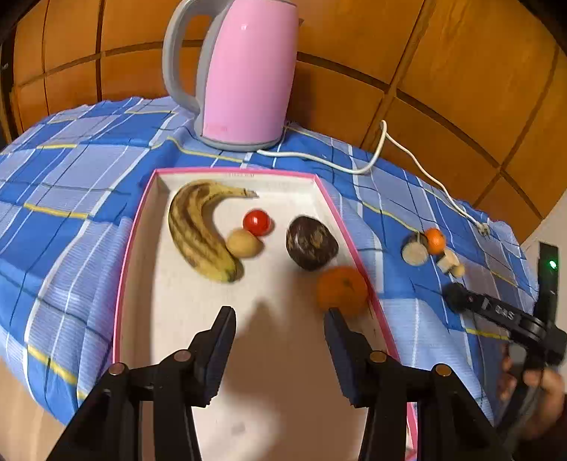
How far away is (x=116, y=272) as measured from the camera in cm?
13.6

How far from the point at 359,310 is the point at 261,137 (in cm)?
26.2

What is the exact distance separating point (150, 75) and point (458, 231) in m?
0.777

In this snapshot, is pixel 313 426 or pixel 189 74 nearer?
pixel 313 426

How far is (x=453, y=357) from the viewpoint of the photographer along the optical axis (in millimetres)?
147

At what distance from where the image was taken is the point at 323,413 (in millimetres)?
120

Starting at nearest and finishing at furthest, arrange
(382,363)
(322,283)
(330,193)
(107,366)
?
1. (382,363)
2. (107,366)
3. (322,283)
4. (330,193)

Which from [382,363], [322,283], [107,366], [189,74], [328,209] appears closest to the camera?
[382,363]

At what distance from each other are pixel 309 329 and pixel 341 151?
33.8cm

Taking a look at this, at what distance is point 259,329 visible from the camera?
0.155 m

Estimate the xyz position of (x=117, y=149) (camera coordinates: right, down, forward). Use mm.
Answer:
(-254, -132, 273)

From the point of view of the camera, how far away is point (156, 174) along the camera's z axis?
0.680 ft

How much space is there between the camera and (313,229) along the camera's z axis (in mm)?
199

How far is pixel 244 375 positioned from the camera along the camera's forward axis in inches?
5.08

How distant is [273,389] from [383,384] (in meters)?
0.101

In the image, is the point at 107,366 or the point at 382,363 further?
the point at 107,366

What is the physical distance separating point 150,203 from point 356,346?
0.206 meters

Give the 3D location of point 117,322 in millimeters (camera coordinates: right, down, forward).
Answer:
(-101, 54, 105)

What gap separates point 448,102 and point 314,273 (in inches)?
18.79

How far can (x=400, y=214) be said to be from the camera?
32.3 cm

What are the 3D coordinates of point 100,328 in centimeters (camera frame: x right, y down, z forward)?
(-12.1, 6.1, 10.5)

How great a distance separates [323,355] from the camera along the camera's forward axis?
0.152 metres
